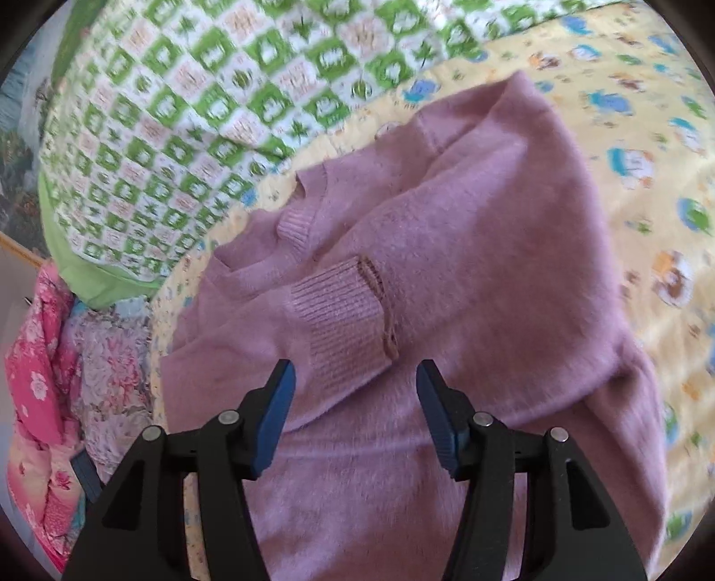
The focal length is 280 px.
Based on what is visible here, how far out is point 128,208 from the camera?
0.286 meters

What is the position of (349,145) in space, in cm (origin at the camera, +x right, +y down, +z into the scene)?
(-0.6, -14.0, 22.4)

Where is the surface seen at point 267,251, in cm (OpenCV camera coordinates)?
(-8.3, -4.4, 24.8)

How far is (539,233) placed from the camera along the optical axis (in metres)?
0.103

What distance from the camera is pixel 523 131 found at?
112 millimetres

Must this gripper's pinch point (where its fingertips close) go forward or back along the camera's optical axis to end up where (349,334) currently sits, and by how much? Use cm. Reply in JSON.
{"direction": "forward", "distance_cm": 3.3}

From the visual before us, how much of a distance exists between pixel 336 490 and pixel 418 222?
182 mm

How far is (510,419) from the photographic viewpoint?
0.100m

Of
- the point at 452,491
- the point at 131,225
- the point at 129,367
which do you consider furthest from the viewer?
the point at 129,367

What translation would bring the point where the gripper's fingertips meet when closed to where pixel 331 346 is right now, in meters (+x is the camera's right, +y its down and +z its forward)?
(-0.016, -0.008, 0.036)

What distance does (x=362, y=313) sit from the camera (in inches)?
6.33

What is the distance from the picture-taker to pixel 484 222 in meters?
0.125

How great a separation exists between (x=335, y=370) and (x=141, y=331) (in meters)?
0.595

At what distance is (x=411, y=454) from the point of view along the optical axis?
13.9 cm

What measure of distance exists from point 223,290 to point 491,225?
0.259m

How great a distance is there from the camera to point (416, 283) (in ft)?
0.496

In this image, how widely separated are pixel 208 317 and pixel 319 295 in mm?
177

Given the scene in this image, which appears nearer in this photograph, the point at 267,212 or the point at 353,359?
the point at 353,359

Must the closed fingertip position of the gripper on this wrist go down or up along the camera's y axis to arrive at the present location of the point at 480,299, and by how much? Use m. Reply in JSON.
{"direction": "up", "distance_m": 0.036}

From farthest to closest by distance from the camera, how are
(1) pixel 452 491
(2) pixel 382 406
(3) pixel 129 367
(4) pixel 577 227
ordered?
(3) pixel 129 367
(2) pixel 382 406
(1) pixel 452 491
(4) pixel 577 227

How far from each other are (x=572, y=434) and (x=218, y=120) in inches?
14.56

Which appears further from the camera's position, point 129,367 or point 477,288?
point 129,367

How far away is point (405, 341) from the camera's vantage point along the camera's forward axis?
5.93 inches

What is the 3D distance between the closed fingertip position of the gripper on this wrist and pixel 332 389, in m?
0.037

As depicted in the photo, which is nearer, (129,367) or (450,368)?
(450,368)

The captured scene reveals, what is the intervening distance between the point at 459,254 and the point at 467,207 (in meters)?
0.025

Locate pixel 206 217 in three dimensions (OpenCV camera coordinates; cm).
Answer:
(-21.1, -11.4, 33.8)
